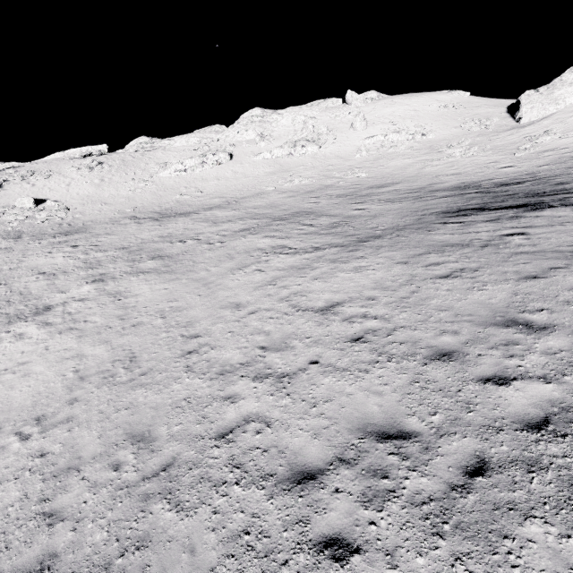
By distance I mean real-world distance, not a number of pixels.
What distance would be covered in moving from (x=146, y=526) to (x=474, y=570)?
5.21m

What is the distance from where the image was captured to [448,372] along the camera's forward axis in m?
6.17

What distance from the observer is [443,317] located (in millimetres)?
7871

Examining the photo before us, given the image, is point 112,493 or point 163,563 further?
point 112,493

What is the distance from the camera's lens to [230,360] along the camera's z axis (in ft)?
29.5

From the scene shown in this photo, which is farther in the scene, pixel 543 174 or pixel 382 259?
pixel 543 174

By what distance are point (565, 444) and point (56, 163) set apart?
66.4 m

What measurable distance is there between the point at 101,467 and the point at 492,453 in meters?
8.09

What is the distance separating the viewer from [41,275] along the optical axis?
66.8 ft

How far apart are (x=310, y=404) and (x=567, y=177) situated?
1043 inches

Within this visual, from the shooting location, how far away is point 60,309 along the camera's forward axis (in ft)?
51.8

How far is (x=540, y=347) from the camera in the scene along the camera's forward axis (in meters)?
6.03

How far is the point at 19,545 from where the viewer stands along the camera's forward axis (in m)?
5.64

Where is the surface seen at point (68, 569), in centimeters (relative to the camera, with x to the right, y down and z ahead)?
(-377, 490, 495)

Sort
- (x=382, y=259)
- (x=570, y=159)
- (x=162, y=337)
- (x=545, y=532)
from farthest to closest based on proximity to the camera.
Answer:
1. (x=570, y=159)
2. (x=382, y=259)
3. (x=162, y=337)
4. (x=545, y=532)

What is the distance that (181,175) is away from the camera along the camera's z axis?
47.1 metres

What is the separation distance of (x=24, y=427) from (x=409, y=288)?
42.5ft

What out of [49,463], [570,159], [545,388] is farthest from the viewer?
[570,159]

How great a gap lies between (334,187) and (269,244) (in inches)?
802

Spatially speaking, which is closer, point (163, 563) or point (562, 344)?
point (163, 563)

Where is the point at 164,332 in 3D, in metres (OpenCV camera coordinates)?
(-5.06, 1.91, 11.86)

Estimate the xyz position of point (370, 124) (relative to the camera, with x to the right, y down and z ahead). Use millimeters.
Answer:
(14984, -28926, 51281)

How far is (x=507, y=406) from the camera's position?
512 cm
